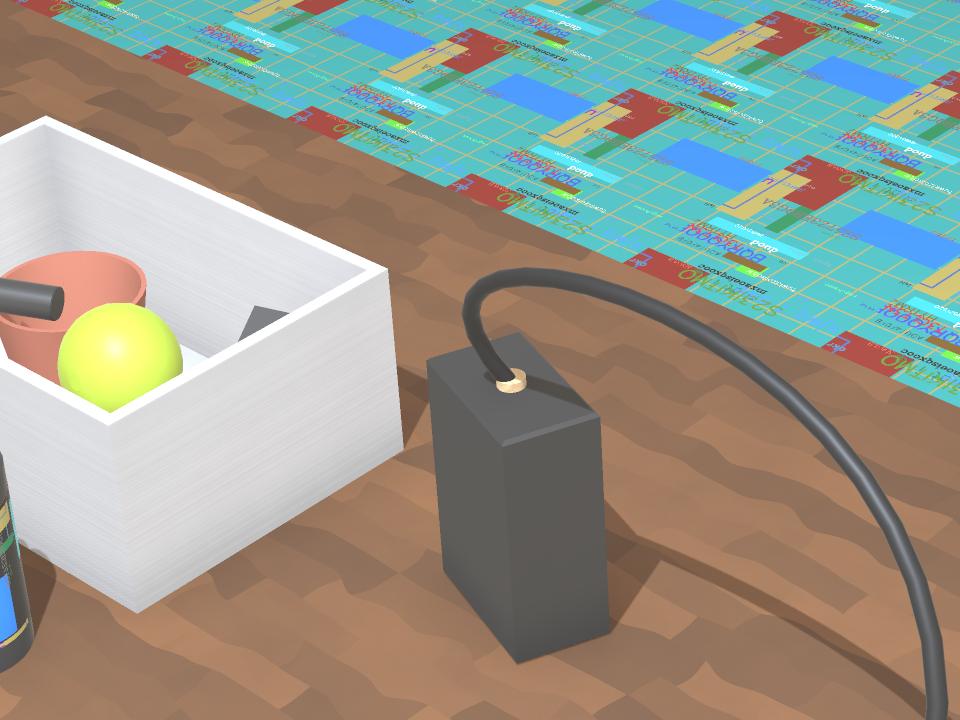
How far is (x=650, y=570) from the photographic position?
5.033 ft

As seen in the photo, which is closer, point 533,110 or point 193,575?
point 193,575

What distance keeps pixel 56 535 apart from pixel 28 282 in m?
0.160

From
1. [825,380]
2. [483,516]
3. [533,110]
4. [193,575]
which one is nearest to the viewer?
[483,516]

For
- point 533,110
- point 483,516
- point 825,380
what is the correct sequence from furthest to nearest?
point 533,110 → point 825,380 → point 483,516

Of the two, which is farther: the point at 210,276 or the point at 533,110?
the point at 533,110

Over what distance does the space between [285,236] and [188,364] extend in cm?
14.6

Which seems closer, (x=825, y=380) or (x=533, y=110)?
(x=825, y=380)

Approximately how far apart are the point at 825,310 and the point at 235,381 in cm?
150.2

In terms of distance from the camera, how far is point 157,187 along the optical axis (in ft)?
5.566

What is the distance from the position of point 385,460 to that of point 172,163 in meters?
0.406

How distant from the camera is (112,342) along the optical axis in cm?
155.8

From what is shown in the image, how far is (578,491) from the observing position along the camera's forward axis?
4.704 feet

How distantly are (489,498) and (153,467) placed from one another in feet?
0.610

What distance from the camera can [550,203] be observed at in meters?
3.169

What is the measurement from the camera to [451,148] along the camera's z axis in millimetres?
3292

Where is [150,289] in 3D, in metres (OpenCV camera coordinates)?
(-0.200, -0.043, 1.750)

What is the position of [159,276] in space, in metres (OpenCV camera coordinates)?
(-0.193, -0.050, 1.737)

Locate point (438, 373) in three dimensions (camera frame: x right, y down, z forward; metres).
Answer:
(-0.021, 0.007, 1.459)

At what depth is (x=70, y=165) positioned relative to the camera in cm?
175.5

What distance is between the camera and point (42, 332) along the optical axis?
1.615 m

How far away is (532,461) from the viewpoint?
4.632ft

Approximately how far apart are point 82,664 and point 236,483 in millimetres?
131
